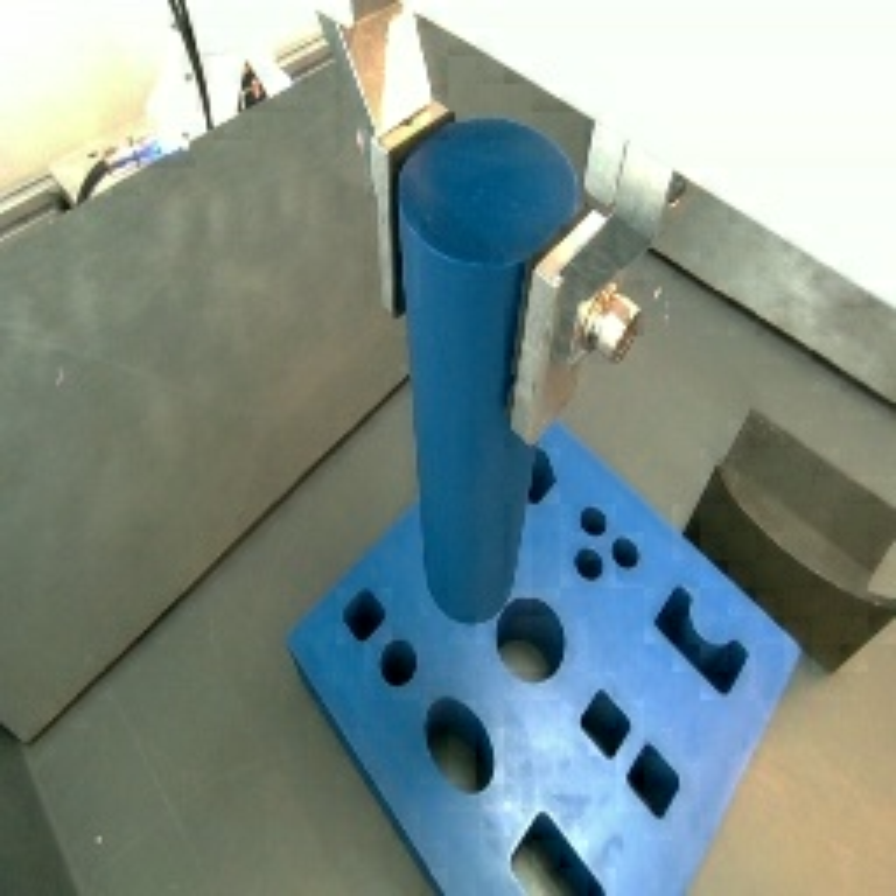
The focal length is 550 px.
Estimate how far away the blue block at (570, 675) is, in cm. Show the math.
True size ~ 22.5 cm
Edge pixels: (411, 841), (690, 551)
Apparent size = sqrt((690 - 411)**2 + (841 - 551)**2) = 402 px
Distance = focal length * true size / apparent size = 550 * 22.5 / 402 = 30.8 cm
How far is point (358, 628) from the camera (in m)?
0.372
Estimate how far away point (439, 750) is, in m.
0.352
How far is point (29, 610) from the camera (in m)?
0.346
